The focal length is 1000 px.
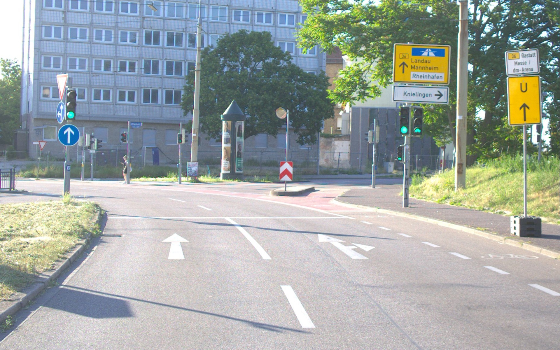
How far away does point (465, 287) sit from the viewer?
12.1 meters

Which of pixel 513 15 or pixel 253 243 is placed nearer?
pixel 253 243

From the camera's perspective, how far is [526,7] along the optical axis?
49.2 meters

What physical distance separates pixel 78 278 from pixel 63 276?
0.24 meters

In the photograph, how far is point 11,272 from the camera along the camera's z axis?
39.0ft

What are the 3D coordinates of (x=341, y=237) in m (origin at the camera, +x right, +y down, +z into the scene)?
(1.23, 1.27, 19.32)

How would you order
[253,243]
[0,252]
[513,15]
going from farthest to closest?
[513,15]
[253,243]
[0,252]

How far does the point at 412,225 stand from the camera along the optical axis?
22895 mm

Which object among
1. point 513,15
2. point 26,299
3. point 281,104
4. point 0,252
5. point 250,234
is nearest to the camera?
point 26,299

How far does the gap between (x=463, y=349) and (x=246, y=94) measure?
6977 cm

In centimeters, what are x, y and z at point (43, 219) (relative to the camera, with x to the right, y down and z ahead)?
(-491, 100, 2087)

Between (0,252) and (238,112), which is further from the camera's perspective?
(238,112)

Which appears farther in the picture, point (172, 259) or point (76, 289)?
point (172, 259)

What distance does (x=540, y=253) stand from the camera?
16.2m

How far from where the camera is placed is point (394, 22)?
49.7 metres

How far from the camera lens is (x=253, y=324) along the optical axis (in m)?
9.26

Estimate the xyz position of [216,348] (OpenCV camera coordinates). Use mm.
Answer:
(-496, 1415, 8059)

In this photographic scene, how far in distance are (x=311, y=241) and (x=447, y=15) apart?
36821mm

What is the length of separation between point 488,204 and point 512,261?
13374 millimetres

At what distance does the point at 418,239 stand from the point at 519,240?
192cm

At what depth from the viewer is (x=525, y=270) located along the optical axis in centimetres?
1389

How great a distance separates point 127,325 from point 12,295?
180 centimetres

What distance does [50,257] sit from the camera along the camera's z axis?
13659 millimetres
